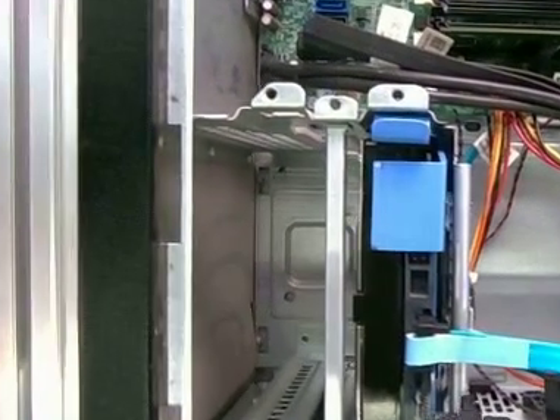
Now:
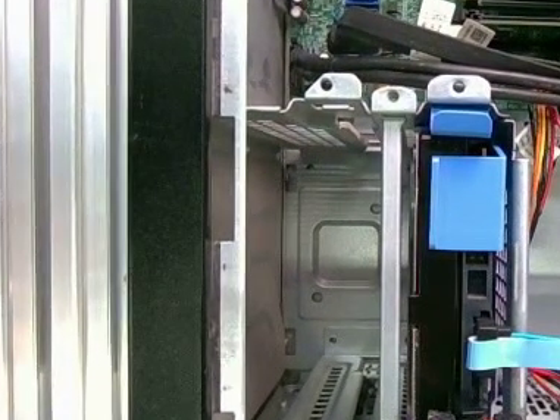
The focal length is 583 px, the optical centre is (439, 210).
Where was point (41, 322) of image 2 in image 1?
[21, 321]
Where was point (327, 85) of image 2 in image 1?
[271, 94]
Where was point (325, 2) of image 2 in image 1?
[296, 9]
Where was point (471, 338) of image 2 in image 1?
[409, 335]
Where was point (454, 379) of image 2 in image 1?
[399, 374]
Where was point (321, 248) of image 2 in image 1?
[293, 249]
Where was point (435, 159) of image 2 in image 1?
[377, 164]
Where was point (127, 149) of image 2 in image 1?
[77, 155]
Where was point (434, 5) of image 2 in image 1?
[392, 14]
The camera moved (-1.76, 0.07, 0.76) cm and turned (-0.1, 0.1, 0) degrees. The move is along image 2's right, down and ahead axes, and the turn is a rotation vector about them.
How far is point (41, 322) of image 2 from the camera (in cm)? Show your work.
Match in image 1: (21, 321)
Lens distortion: too large to triangulate
Estimated depth: about 31.1 cm
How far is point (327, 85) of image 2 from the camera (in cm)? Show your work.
Match in image 1: (271, 94)
Lens distortion: small
With the camera's turn undone = (271, 94) rotated by (0.1, -0.1, 0) degrees = (270, 93)
Shift in x = 270 - 327 = -57 px
Pixels from centre = 270 - 439 = -169 px
Depth = (focal length * move right - pixels from centre * move ahead) / shift = (583 * (-1.76) - (-169) * 0.76) / (-57) = (-1026.08 - (-128.44)) / (-57) = -897.64 / (-57) = 15.7 cm
